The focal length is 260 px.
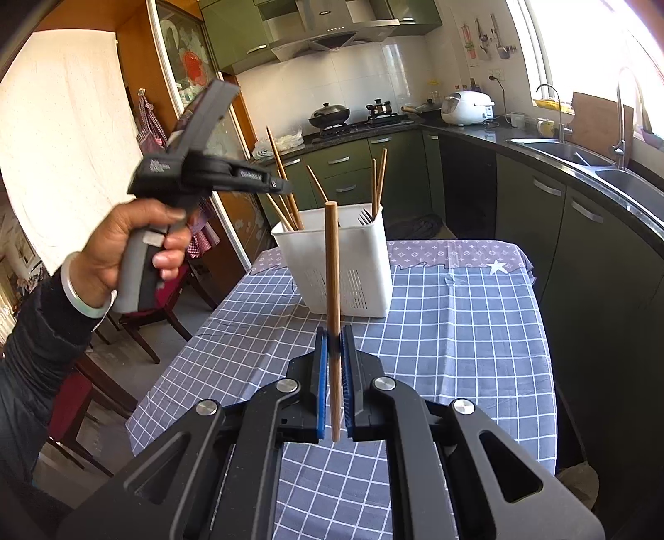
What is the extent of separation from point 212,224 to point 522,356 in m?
1.450

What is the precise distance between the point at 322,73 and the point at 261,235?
148.1 centimetres

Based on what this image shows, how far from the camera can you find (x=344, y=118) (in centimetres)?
164.1

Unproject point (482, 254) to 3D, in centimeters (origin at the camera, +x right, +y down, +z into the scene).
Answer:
(28.4, -3.8, 41.6)

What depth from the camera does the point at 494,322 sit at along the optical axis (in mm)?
300

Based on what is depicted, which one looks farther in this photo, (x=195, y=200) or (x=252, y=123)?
(x=252, y=123)

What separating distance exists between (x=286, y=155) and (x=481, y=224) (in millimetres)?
1308

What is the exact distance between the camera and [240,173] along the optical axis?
185 mm

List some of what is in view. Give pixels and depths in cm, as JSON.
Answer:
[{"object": "worktop", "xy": [457, 332], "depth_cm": 31.0}]

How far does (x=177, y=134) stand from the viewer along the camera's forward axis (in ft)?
0.495

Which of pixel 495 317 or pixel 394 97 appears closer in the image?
pixel 495 317

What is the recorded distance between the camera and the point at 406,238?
5.945 ft

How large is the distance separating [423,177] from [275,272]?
5.243ft

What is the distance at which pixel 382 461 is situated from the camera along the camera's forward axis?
20.9 cm

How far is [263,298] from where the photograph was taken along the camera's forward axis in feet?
1.622

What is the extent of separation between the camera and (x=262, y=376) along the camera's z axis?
34.0 cm

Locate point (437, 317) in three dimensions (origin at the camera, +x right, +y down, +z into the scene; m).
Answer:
(0.153, 0.061, 0.340)

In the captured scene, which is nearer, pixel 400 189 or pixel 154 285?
pixel 154 285
